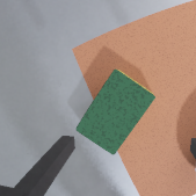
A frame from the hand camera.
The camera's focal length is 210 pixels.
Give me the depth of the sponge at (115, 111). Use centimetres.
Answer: Roughly 27.9 cm.
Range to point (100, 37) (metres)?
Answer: Close to 0.308 m.
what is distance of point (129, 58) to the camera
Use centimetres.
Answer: Around 30.4 cm.
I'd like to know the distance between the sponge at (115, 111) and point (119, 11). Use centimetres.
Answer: Around 15.4 cm.
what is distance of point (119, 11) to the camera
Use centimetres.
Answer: I'd estimate 29.7 cm.
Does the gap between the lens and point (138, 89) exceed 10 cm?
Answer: Yes.
